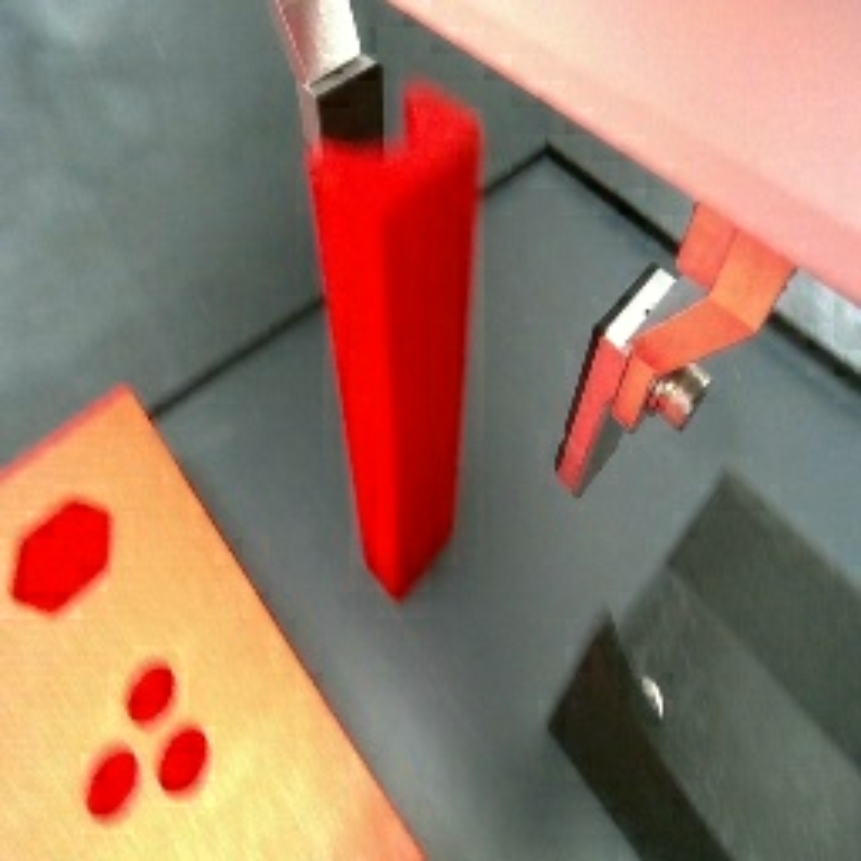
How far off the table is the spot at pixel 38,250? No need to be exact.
6 centimeters

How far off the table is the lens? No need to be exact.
22 centimeters

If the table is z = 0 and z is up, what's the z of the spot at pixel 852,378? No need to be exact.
0 centimeters

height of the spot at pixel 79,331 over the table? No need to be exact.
4 centimeters

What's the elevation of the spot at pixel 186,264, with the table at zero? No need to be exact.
4 centimeters

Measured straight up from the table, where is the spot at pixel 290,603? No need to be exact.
0 centimeters

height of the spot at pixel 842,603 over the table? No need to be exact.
3 centimeters

